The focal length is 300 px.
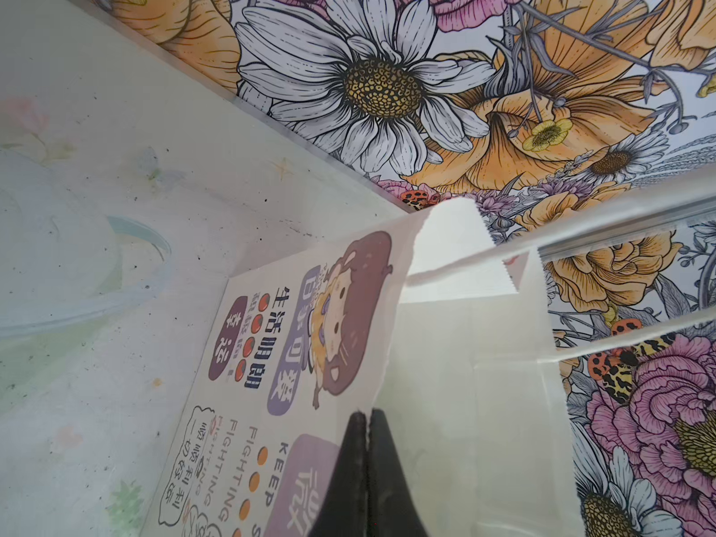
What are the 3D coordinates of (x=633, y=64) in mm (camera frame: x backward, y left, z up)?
(-338, -329, 227)

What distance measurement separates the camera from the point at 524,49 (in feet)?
1.120

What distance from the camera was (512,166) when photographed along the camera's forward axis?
0.505 meters

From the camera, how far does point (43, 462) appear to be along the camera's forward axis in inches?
8.66

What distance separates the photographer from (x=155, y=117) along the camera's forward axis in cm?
31.6

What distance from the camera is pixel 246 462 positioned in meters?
0.150

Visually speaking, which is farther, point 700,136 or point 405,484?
point 700,136

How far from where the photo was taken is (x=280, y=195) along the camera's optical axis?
1.286ft

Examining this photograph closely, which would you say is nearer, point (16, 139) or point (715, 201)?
point (16, 139)

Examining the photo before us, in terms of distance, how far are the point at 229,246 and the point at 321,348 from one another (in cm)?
24.6

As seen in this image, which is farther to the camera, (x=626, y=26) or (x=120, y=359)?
(x=626, y=26)

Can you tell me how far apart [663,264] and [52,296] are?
89.0 centimetres

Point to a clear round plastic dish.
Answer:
(88, 288)

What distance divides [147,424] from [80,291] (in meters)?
0.115

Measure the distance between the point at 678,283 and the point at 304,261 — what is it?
2.383 feet

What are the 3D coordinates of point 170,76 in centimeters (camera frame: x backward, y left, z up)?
(-33.0, 20.2, 19.5)

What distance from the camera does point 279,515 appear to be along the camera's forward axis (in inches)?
4.61

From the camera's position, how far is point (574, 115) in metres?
0.408
